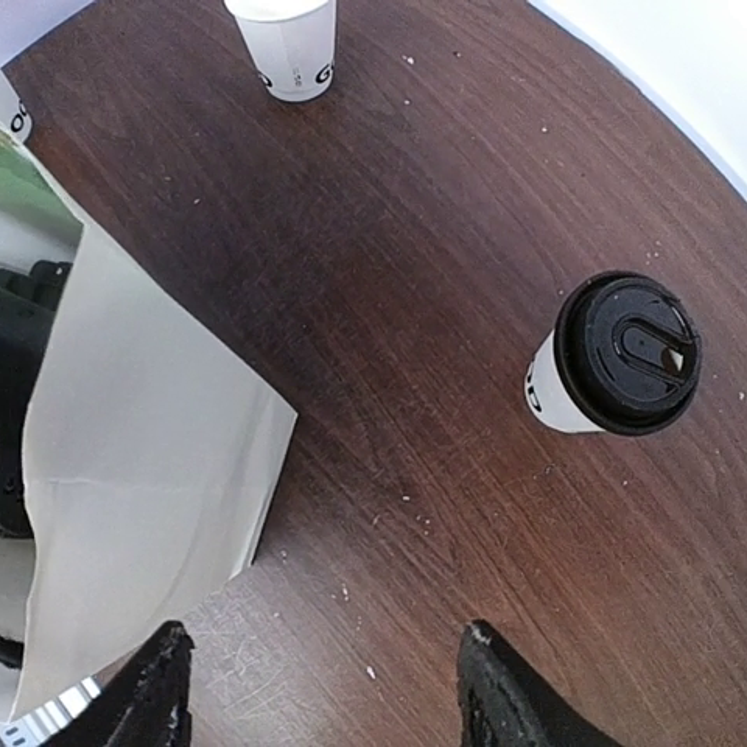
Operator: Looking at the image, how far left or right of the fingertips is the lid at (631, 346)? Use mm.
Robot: right: 157
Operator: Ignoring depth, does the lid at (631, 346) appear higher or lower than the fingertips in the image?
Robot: higher
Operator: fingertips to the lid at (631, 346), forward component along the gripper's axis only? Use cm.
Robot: 15.8
